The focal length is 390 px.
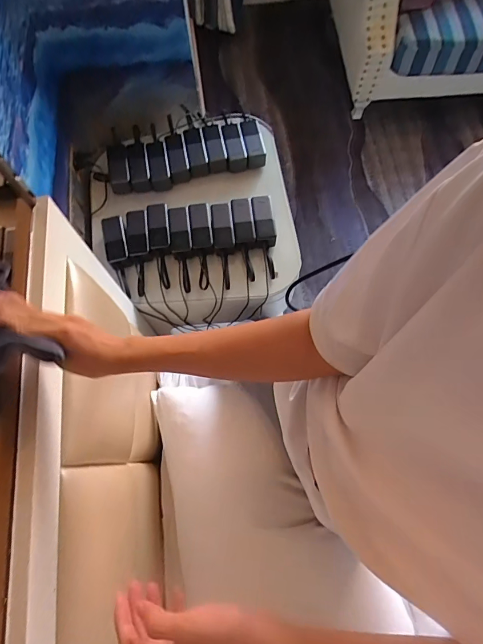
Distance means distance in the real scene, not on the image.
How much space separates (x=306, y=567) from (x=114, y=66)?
4.006ft

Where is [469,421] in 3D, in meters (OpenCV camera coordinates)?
(0.141, 0.061, 0.243)

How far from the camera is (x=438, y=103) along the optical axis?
60.82 inches

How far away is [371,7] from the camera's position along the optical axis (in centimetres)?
131.7

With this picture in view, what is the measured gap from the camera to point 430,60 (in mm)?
1377

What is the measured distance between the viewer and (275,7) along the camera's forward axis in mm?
2024

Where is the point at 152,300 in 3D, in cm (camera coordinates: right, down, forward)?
(-21.7, -5.2, 95.9)

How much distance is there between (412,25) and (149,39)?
89.0 cm

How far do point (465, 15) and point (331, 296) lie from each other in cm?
152.5

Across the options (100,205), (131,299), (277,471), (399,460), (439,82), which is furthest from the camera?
(439,82)

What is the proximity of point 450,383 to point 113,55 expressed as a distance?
1.143 meters

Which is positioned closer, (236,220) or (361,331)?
(361,331)

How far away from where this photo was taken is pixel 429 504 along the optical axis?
0.290 meters

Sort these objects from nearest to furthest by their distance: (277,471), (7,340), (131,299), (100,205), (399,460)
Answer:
(399,460) < (7,340) < (277,471) < (131,299) < (100,205)

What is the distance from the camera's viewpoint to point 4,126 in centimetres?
72.5

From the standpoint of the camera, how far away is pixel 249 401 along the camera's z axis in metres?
0.704

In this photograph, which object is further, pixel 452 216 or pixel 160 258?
pixel 160 258

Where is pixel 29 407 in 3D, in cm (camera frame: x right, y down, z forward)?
(-24.9, 10.1, 46.2)

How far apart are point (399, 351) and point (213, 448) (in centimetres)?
50.4

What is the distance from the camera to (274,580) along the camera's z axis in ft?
2.103

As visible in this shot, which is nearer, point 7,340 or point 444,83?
point 7,340

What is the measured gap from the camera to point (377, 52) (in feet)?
4.650

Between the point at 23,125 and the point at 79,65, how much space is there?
34.8cm
